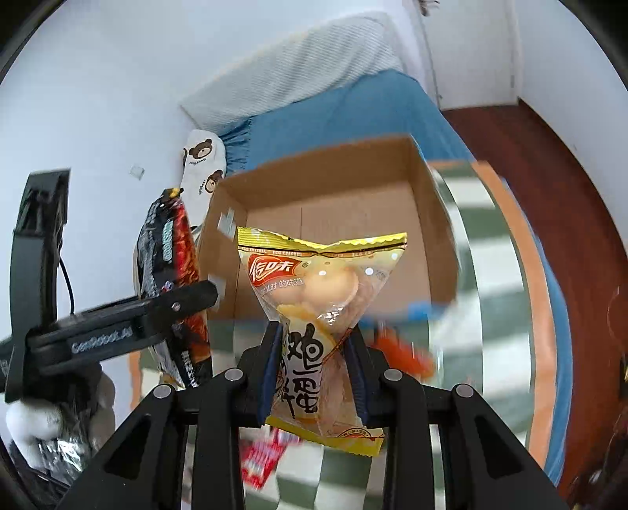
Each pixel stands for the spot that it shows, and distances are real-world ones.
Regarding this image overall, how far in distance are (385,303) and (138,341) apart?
11.68 inches

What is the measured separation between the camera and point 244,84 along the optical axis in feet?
4.096

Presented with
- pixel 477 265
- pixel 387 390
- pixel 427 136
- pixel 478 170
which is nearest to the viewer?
pixel 387 390

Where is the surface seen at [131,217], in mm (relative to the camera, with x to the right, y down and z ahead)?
(-946, -259, 990)

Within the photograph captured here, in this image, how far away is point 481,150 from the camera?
3.918ft

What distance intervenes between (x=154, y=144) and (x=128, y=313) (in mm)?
1583

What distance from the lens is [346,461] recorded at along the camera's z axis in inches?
10.64

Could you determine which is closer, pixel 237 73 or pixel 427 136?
pixel 427 136

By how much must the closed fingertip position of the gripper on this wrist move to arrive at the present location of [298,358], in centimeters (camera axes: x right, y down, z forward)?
(-0.7, 0.6, -2.2)

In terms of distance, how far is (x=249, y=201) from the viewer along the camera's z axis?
441 millimetres

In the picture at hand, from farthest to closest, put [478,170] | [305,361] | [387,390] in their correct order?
[478,170] > [305,361] > [387,390]

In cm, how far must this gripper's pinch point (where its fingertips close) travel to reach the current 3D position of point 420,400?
7.5

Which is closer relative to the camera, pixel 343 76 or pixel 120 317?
pixel 120 317

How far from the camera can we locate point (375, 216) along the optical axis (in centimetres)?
38.2

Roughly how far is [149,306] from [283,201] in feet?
1.207

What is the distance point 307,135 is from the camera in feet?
3.694

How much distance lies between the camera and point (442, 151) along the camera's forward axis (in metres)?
0.746

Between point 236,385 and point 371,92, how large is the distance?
4.823ft

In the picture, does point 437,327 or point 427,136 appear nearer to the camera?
point 437,327

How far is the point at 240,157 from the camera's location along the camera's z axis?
130.6cm

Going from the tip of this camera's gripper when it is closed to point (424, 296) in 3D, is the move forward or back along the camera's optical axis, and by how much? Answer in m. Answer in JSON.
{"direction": "forward", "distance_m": 0.176}

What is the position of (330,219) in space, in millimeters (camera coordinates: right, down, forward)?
(32, -81, 410)

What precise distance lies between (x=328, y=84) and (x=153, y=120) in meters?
1.176

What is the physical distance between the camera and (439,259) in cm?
26.9

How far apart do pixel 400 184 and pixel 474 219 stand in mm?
142

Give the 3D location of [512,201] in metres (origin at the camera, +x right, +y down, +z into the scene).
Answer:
(0.357, -0.117, 0.308)

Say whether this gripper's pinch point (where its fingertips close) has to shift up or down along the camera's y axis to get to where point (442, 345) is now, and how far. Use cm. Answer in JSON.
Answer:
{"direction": "down", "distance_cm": 7.1}
